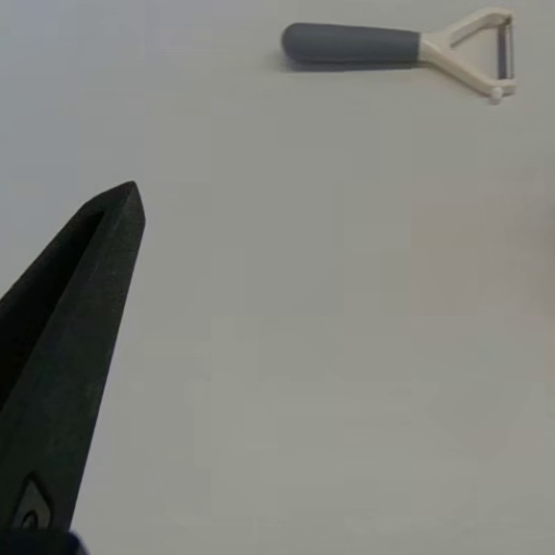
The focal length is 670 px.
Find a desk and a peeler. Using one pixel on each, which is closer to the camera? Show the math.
Desk: at (303, 319), depth ≈ 33.4 cm
Peeler: at (401, 48), depth ≈ 40.6 cm
Depths: 33.4 < 40.6
Closer: desk
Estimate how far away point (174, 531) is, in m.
0.288
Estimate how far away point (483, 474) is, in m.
0.288
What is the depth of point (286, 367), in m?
0.322
